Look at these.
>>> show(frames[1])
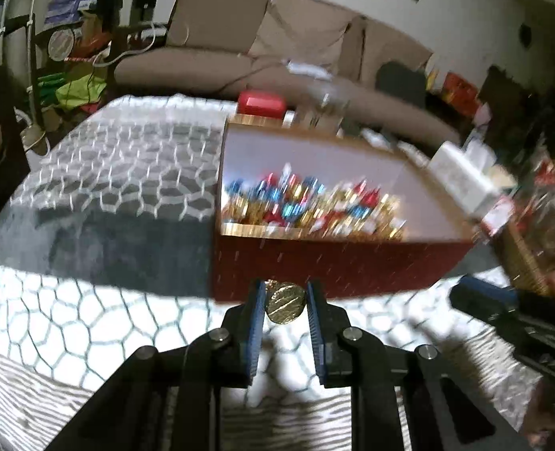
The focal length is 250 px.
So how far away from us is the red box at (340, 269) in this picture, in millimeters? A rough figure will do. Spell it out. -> one hundred sixty-six millimetres
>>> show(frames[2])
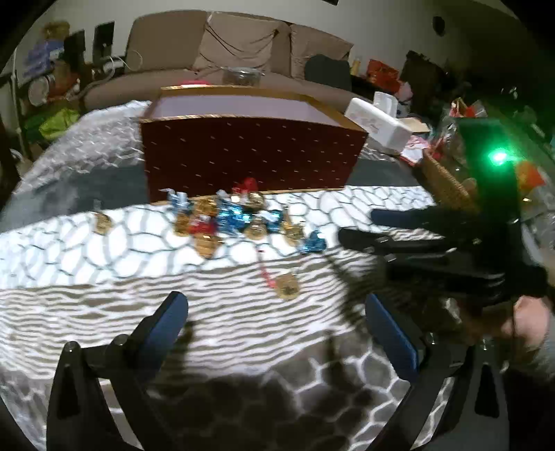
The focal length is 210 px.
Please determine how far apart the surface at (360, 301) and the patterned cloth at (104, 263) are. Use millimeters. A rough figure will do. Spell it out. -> two hundred eighteen millimetres
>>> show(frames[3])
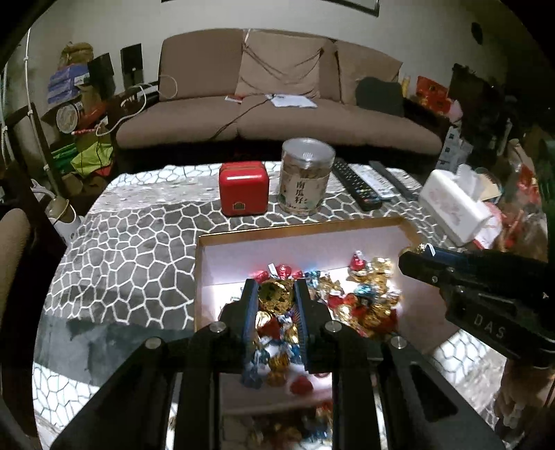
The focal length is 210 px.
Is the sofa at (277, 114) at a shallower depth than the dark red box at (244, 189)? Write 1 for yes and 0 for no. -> 0
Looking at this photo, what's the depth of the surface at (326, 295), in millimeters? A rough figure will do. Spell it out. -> two hundred twenty-eight millimetres
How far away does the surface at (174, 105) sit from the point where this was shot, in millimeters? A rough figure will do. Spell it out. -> nine hundred eight millimetres
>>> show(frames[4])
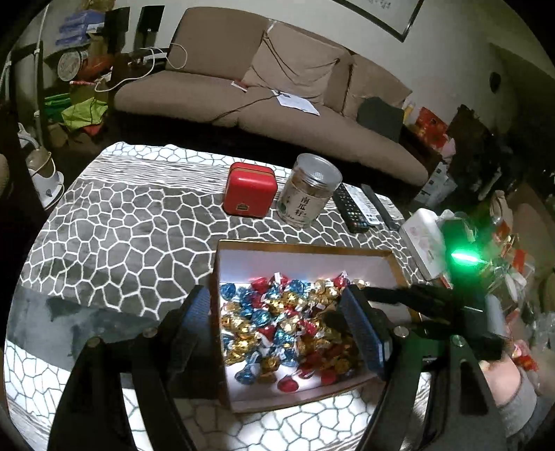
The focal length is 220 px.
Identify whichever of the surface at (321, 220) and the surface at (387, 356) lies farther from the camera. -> the surface at (321, 220)
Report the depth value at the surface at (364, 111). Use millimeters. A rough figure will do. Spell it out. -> one thousand one hundred sixty-nine millimetres
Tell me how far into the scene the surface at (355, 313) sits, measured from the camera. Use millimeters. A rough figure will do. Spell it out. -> ninety-two millimetres
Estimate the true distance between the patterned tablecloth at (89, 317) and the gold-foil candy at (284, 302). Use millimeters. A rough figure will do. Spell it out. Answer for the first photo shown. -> one hundred fifty-nine millimetres
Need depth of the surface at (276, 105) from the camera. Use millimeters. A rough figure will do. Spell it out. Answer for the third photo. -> eight hundred twenty-one millimetres
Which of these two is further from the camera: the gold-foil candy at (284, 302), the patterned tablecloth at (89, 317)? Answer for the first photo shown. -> the patterned tablecloth
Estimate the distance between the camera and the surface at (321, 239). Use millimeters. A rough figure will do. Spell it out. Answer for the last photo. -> three hundred seventy-five millimetres
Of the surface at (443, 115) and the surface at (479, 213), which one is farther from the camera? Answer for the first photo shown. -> the surface at (443, 115)
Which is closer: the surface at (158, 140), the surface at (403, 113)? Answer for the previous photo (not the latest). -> the surface at (158, 140)
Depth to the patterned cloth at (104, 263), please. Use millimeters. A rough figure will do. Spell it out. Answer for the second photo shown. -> one hundred thirty-three millimetres
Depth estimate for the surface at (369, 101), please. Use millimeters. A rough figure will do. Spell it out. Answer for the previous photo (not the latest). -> one thousand seventy-three millimetres
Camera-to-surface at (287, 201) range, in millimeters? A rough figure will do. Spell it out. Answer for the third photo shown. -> three hundred thirty-five millimetres
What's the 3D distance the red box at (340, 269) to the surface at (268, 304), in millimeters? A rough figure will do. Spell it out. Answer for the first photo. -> seventy millimetres
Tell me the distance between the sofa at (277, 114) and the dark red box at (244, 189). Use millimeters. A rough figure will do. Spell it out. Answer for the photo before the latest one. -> six hundred thirty-five millimetres
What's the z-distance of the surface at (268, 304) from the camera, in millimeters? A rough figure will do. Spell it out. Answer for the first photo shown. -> one hundred seventeen millimetres
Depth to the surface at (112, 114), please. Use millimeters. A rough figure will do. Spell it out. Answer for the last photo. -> six hundred forty-seven millimetres
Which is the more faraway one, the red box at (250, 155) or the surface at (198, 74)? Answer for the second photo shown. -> the surface at (198, 74)
